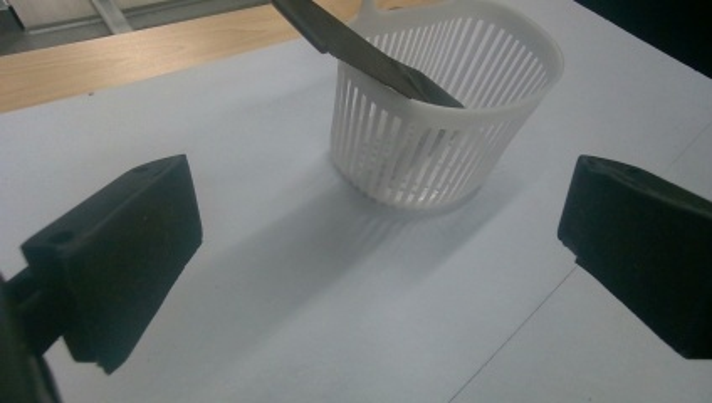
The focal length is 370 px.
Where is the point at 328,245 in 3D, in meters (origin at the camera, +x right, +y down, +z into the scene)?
(-0.017, 0.027, 0.222)

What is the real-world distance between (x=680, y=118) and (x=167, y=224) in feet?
1.618

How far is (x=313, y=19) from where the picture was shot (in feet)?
0.404

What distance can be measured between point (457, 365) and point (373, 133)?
0.432 feet

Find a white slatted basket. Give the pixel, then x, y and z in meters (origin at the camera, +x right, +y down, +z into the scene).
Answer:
(444, 126), at (0.042, -0.036, 0.174)

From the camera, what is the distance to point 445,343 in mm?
199

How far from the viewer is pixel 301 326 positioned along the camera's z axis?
191 mm

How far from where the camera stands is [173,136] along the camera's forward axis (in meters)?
0.251

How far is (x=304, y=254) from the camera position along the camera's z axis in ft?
0.706

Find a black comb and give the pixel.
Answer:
(361, 51)

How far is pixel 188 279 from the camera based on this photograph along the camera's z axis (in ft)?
0.638

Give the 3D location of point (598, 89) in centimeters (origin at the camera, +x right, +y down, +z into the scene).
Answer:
(25.7, -11.9, 38.3)

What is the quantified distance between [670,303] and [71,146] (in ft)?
0.971

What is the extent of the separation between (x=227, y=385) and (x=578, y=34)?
1.746ft

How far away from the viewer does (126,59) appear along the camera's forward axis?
0.320m

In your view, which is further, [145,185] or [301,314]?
[301,314]

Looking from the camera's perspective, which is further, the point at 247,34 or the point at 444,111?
the point at 247,34

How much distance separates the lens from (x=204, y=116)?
0.266m

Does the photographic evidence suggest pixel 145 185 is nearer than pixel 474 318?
Yes
